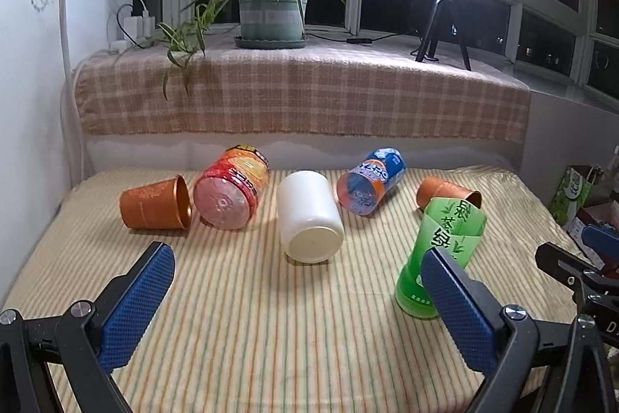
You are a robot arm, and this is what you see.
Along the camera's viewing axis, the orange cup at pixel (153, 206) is 12.9 inches out.
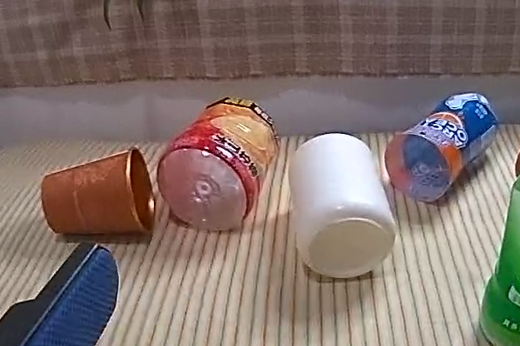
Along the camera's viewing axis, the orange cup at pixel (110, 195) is 14.1 inches out.
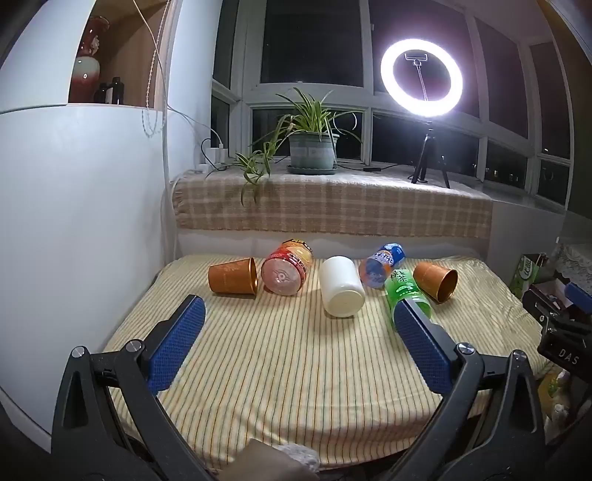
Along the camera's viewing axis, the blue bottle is 16.6 inches out.
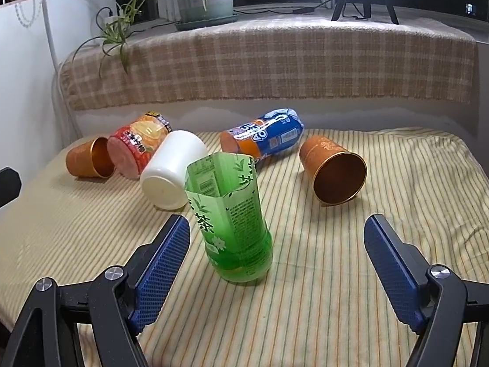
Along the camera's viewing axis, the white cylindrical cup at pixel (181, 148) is 13.3 inches out.
